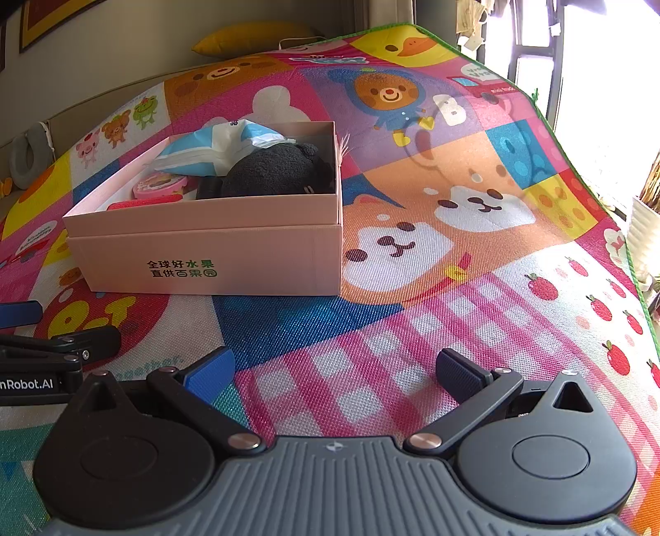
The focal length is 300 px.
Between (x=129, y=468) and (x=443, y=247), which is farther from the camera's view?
(x=443, y=247)

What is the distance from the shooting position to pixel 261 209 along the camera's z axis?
6.02 inches

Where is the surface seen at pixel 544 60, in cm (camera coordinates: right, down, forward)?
(176.6, -182.2, 162.7)

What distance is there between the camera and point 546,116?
71.60 inches

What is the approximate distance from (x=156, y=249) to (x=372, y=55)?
0.558 m

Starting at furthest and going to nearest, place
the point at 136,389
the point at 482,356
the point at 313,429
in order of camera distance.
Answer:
the point at 482,356 → the point at 313,429 → the point at 136,389

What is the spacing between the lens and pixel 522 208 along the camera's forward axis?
0.323 metres

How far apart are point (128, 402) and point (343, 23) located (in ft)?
3.538

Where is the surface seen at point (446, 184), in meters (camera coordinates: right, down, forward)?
(0.135, -0.112, 0.343)

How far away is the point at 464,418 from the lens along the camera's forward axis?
0.212 feet

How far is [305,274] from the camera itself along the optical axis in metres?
0.180

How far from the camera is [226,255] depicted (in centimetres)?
17.0

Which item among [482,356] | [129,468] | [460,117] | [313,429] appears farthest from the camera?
[460,117]

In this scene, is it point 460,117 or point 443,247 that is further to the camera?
point 460,117

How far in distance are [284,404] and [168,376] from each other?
6.9cm

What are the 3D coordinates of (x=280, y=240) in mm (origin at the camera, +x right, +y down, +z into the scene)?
(-29, -20, 163)

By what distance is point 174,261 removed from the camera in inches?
6.77

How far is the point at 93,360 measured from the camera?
126 mm

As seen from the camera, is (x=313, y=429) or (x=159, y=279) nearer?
(x=313, y=429)

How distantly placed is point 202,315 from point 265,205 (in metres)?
0.083

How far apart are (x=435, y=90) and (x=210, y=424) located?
44.8 centimetres

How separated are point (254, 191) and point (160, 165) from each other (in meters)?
0.118

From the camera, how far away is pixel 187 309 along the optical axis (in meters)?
0.185
